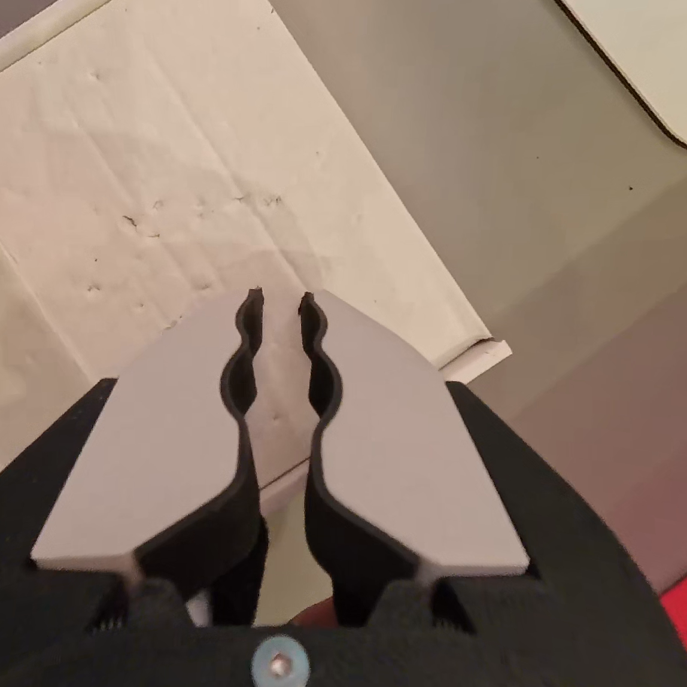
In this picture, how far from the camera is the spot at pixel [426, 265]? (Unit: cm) 14.7
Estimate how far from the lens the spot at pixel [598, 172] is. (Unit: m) 0.212
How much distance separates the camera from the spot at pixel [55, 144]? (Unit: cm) 12.9
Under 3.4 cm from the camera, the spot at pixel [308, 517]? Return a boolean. False
